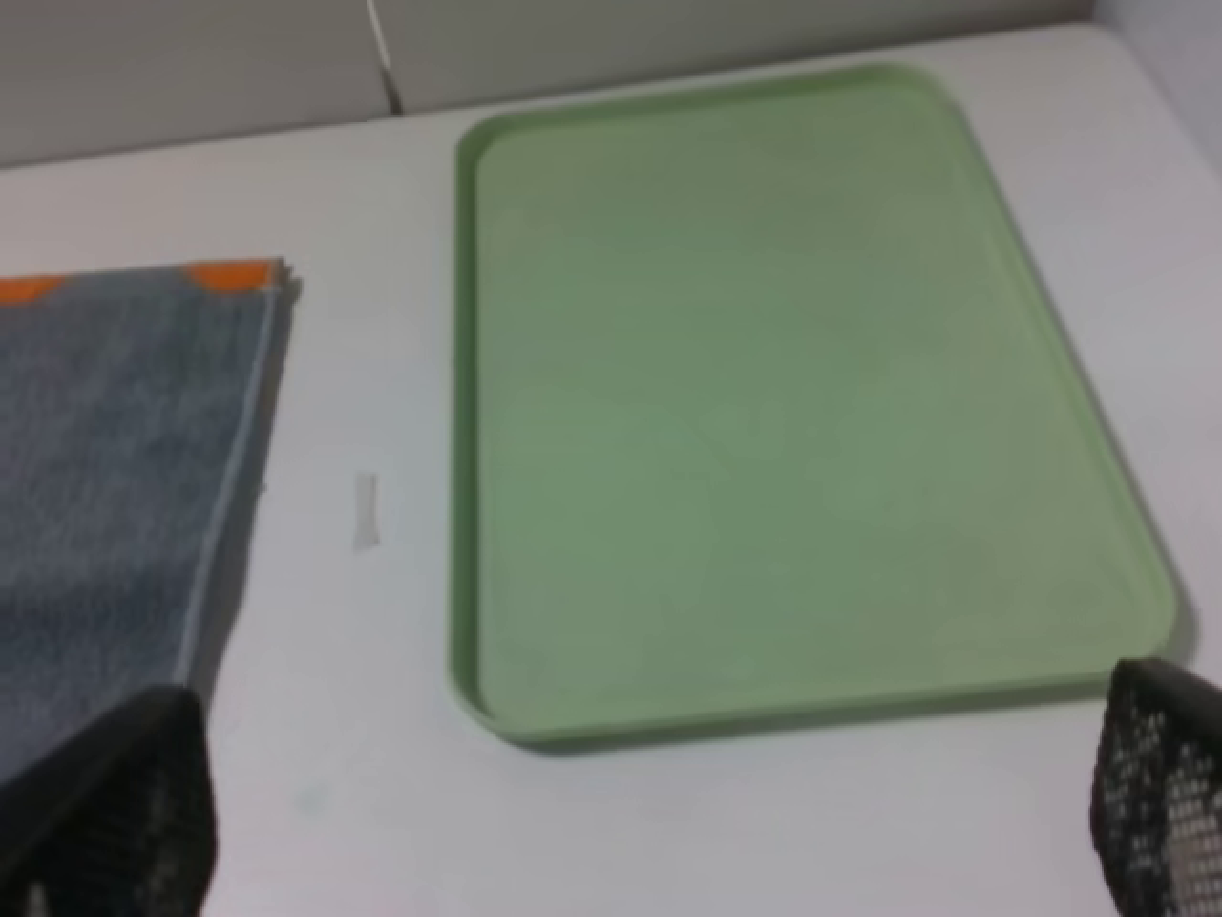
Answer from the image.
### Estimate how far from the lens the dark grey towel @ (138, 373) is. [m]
The dark grey towel @ (138, 373) sits about 0.537 meters away.

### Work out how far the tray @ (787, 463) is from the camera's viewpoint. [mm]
Approximately 486 millimeters.

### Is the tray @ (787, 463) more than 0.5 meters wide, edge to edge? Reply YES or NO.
NO

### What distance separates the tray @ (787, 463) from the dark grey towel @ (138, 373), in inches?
Estimated: 11.7 inches.

